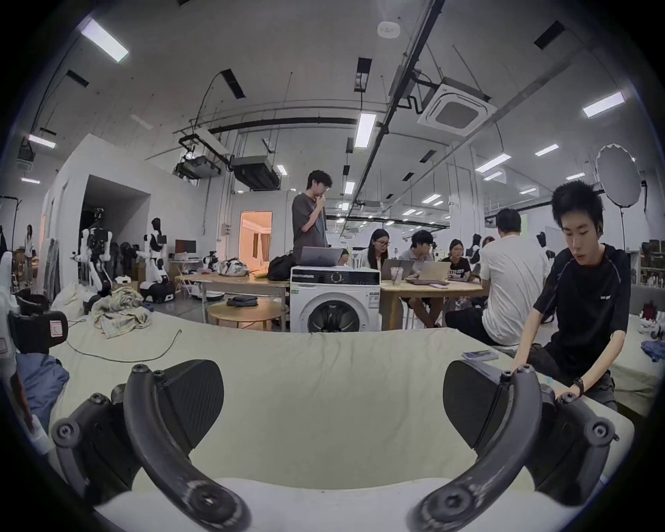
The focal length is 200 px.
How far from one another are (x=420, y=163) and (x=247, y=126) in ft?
21.929

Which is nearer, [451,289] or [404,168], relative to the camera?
[451,289]

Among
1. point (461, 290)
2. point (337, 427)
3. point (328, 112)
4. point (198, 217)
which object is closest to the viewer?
point (337, 427)

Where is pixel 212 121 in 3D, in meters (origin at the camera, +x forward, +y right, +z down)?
(3.647, -3.192, -3.871)

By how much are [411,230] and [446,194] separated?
2.131 metres

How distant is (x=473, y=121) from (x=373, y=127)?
1.855 metres

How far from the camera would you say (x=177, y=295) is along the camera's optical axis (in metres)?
3.388

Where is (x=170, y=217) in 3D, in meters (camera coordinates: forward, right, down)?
(3.953, -4.276, -1.288)

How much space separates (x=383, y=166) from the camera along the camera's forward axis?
7.542 meters

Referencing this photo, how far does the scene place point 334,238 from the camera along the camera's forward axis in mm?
8017

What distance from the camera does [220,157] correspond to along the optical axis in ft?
14.239

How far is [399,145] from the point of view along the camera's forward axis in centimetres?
595.8

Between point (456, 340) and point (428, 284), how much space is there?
0.730 metres

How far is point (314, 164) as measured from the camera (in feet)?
23.382

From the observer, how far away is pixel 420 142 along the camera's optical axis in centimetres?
557.9

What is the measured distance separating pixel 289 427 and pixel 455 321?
4.027 feet

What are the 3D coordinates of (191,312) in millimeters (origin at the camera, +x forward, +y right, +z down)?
(2484, -2183, 713)

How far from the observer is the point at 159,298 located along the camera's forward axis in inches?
99.73

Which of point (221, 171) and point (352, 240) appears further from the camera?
point (352, 240)

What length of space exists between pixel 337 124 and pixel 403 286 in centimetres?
607.9

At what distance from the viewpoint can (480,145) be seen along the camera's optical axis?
15.086ft

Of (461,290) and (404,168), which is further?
(404,168)

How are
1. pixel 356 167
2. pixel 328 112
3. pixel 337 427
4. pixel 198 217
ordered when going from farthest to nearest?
pixel 356 167 > pixel 198 217 > pixel 328 112 > pixel 337 427
